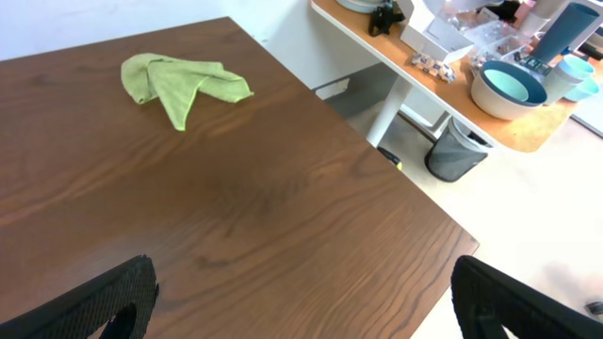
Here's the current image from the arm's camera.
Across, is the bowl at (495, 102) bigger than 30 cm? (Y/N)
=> N
